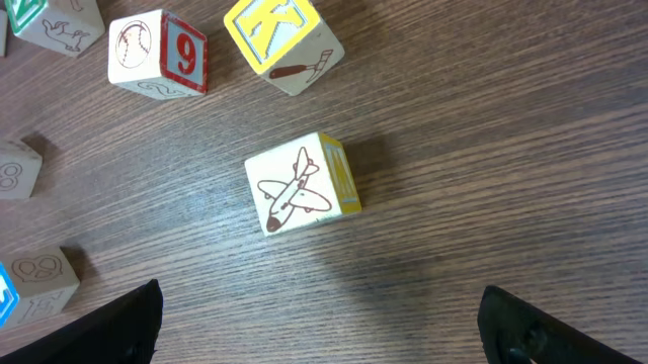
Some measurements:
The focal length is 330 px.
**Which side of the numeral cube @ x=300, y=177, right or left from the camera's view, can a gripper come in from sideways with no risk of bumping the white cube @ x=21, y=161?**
right

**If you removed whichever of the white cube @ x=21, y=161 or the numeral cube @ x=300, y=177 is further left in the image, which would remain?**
the numeral cube

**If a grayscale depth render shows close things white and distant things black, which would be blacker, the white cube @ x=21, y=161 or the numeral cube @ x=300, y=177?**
the white cube

